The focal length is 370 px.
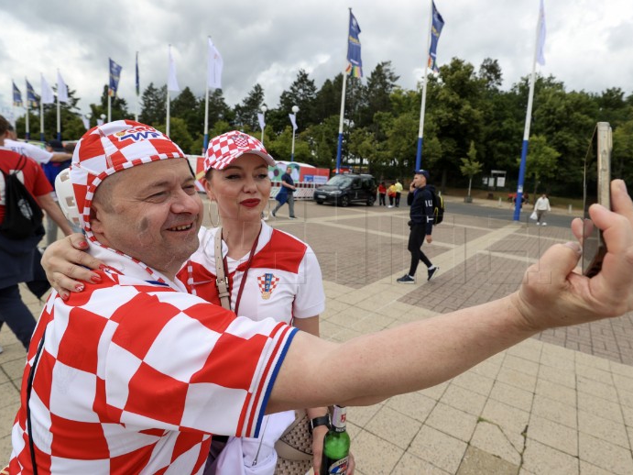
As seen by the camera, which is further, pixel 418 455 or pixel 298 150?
pixel 298 150

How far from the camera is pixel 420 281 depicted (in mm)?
6997

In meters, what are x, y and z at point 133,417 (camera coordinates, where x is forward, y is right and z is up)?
(0.84, -0.41, -0.40)

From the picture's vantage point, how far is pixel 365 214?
17.7 m

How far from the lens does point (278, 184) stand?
13052 millimetres

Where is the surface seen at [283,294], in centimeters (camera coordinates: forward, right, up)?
(178, -16, -27)

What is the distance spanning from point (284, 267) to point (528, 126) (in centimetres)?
1841

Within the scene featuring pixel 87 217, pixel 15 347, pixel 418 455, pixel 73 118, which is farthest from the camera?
pixel 73 118

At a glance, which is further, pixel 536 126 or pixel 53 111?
pixel 53 111

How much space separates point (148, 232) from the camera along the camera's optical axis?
3.80 feet

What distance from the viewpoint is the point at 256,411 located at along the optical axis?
81 centimetres

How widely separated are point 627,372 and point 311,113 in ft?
187

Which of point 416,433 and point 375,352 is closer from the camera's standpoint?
point 375,352

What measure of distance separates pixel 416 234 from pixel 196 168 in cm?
1550

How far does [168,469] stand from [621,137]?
37942mm

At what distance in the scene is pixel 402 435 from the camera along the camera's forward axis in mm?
2813

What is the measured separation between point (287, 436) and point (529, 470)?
6.47 ft

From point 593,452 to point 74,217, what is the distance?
3586 mm

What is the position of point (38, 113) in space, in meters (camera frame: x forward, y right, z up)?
(69.81, -50.69, 22.73)

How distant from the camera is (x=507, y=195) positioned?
37882mm

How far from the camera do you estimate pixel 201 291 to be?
72.5 inches

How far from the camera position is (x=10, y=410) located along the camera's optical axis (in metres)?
2.91

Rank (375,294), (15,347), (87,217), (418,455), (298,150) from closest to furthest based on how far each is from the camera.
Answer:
(87,217) < (418,455) < (15,347) < (375,294) < (298,150)
